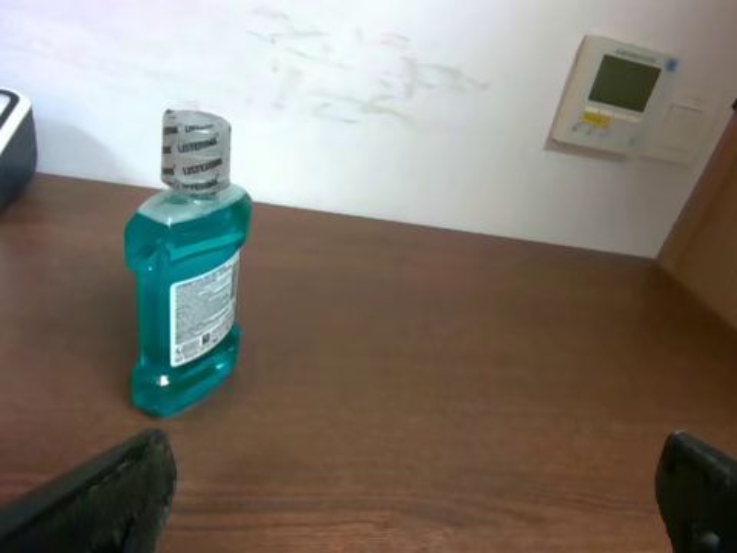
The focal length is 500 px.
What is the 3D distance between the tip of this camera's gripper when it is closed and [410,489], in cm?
22.2

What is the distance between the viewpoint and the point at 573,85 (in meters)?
0.58

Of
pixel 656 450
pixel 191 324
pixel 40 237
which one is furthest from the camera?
pixel 40 237

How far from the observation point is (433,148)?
1.985 ft

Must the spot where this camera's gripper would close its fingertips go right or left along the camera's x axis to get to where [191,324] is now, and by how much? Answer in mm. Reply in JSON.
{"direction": "left", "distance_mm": 106}

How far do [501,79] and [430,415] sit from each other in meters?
0.41

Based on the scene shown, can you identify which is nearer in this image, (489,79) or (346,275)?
(346,275)

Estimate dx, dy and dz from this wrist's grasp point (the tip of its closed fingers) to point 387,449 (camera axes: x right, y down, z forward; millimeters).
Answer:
(5, 76, 225)

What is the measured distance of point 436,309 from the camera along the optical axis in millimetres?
478

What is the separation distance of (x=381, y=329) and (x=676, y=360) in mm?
309

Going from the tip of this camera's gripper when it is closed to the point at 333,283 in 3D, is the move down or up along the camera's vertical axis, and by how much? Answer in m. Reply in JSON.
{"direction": "up", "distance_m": 0.028}

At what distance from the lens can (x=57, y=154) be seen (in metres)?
0.57

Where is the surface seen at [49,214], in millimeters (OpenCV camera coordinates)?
(-301, -59, 499)

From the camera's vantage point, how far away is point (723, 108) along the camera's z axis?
2.013 feet

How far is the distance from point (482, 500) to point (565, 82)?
0.49 meters

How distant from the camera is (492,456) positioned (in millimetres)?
328

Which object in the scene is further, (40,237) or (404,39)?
(404,39)

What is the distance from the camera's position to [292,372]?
0.37 m

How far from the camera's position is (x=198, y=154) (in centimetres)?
25.0

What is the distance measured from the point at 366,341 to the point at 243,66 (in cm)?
33.0

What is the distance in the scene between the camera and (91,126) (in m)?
0.56

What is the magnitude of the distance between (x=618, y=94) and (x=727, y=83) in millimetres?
153

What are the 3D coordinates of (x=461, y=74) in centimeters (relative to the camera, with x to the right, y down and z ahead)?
(10.8, -23.2, 56.4)

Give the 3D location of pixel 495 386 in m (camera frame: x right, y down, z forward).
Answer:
(0.102, 0.088, 0.392)

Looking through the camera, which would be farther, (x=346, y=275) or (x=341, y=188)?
(x=341, y=188)

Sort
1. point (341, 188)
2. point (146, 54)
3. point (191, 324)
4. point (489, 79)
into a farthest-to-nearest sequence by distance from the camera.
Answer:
1. point (341, 188)
2. point (489, 79)
3. point (146, 54)
4. point (191, 324)

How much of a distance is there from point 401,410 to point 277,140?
14.33 inches
